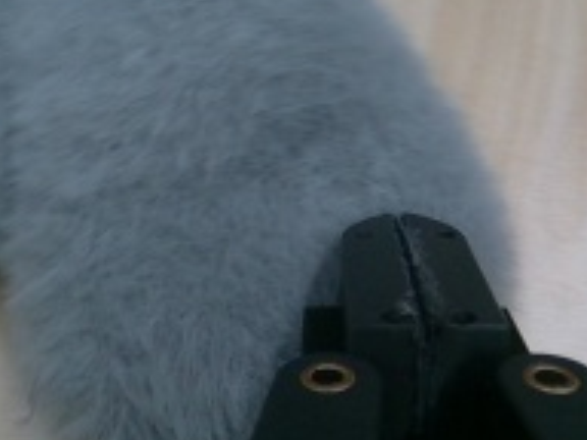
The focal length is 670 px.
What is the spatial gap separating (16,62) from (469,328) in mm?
98

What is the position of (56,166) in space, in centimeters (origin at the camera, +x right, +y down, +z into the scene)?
(-3.8, -0.9, 11.1)

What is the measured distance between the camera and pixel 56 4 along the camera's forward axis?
0.136 meters

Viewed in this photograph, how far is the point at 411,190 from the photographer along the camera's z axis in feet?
0.375

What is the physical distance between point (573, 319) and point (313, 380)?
0.074 meters

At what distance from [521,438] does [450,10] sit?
4.83 inches

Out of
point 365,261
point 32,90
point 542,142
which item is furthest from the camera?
point 542,142

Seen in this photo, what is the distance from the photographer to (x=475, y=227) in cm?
11.3

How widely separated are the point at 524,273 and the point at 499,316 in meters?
0.054

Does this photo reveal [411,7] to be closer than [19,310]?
No

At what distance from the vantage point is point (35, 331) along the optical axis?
0.320 ft

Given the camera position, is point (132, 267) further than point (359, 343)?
Yes

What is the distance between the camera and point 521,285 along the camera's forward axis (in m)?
0.126

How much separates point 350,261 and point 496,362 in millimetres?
25

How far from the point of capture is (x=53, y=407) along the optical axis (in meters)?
0.094

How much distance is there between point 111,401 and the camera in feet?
0.304

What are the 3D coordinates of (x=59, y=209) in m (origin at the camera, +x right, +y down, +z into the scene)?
(-0.036, -0.002, 0.106)

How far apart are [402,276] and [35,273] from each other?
0.178ft

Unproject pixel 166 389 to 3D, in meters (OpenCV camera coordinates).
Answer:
(-0.017, 0.024, 0.093)

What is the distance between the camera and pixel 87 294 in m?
0.099

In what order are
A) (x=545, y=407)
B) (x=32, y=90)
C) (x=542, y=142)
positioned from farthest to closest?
(x=542, y=142), (x=32, y=90), (x=545, y=407)

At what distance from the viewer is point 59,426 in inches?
3.72
